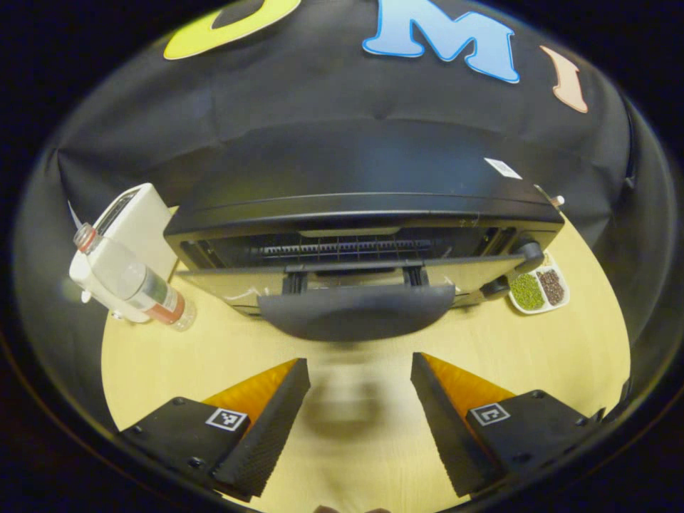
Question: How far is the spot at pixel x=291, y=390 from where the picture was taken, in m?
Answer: about 0.104m

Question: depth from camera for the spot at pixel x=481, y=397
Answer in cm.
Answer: about 7.3cm

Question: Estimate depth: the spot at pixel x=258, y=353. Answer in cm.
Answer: about 22.5cm

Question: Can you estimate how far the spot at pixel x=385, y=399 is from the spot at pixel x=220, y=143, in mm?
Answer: about 589mm

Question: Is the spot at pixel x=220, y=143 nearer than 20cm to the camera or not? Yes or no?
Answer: no

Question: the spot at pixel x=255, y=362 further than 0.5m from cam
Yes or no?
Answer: no

